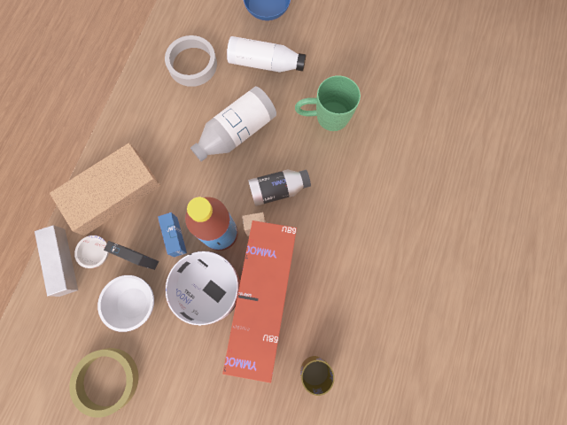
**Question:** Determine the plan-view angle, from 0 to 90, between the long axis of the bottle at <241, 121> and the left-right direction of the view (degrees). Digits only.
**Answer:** 40

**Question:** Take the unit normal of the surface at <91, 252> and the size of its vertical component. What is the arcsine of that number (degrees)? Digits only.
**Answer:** 90

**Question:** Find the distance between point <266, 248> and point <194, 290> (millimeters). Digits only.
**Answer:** 187

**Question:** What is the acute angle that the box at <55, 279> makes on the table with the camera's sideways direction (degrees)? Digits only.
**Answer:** 71

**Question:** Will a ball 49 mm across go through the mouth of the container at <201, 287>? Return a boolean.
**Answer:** True

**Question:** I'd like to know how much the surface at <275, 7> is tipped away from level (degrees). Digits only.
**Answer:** 0

